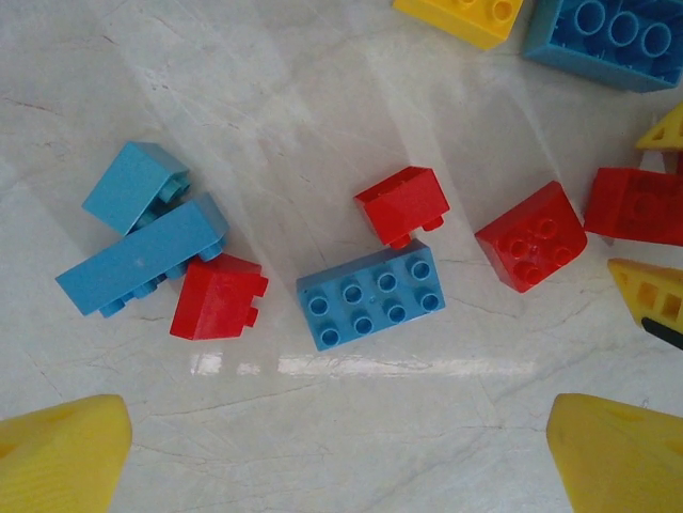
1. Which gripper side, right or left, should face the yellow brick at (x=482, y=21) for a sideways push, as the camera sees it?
Right.
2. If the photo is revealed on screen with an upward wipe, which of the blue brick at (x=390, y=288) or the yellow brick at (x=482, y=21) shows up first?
The blue brick.
